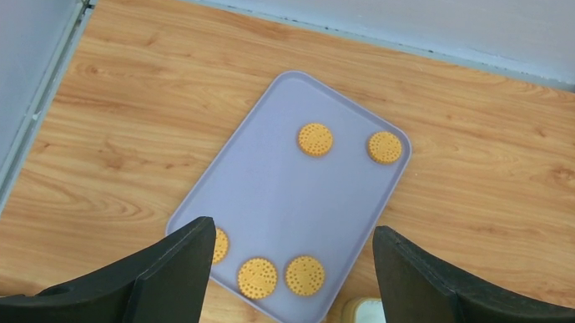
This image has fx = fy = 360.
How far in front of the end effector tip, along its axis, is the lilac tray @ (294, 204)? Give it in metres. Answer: 0.202 metres from the fingertips.
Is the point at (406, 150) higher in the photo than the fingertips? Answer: Yes.
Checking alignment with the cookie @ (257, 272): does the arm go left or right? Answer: From what I can see, left.
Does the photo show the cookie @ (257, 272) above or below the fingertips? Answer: The cookie @ (257, 272) appears below the fingertips in the photo.
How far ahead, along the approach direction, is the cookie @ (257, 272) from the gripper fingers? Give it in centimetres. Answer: About 11.4 centimetres, forward only.
